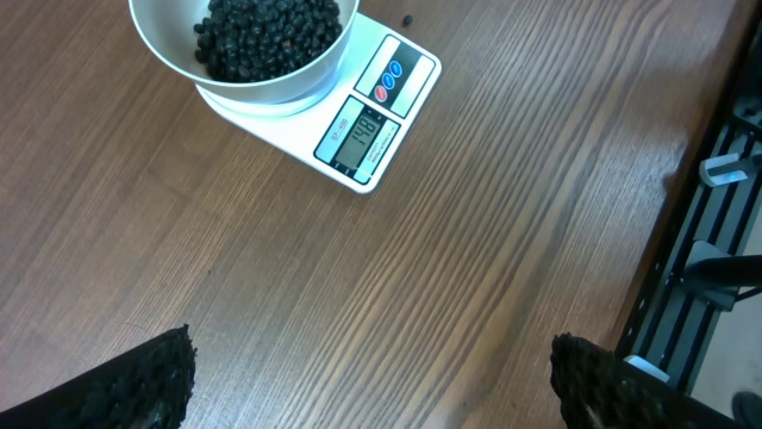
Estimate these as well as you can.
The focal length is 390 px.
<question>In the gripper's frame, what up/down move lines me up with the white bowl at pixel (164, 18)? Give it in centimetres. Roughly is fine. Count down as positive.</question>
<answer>-8</answer>
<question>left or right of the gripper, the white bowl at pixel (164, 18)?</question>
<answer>left</answer>
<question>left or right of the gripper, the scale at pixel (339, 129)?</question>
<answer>left</answer>
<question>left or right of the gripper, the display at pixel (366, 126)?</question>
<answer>left</answer>
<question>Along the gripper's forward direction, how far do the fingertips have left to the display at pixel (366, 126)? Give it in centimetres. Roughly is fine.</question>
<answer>28</answer>
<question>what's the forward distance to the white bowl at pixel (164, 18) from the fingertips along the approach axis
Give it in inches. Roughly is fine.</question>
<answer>10</answer>
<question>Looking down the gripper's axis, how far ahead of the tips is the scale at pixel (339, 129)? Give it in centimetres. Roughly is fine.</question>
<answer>27</answer>
